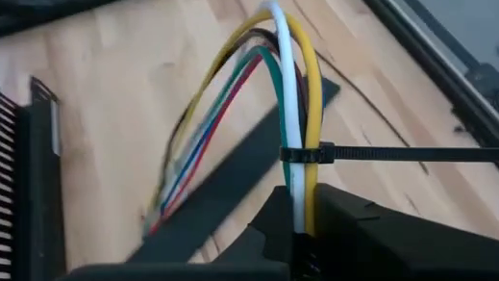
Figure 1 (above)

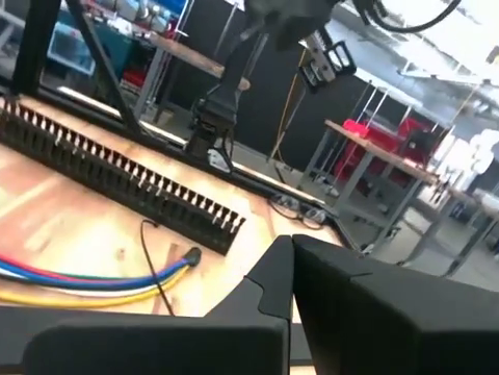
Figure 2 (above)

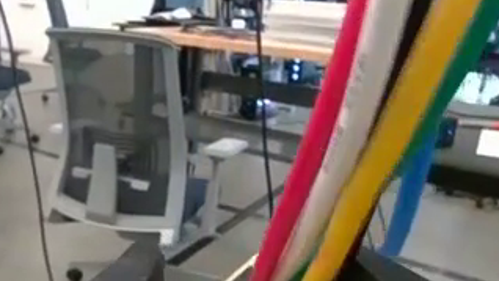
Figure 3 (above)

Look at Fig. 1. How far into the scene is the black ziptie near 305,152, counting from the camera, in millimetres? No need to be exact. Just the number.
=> 97
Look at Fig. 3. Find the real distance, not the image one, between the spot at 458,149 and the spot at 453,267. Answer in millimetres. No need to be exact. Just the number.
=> 1830
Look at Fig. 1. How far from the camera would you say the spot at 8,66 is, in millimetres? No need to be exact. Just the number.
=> 490
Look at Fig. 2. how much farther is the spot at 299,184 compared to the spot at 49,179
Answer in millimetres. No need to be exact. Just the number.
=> 3961
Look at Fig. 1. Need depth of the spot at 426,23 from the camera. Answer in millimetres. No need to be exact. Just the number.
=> 1577
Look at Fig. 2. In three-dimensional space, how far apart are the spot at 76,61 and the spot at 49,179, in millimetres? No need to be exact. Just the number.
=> 2241
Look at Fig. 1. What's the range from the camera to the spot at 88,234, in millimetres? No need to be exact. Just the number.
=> 356
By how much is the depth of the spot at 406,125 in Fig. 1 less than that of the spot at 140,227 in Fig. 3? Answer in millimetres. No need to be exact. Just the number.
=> 1252
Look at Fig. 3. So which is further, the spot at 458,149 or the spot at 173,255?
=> spot at 173,255
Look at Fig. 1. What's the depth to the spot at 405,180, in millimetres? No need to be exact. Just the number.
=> 350
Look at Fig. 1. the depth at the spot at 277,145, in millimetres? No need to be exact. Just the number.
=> 382
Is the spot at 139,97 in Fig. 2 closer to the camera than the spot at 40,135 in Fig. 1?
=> no
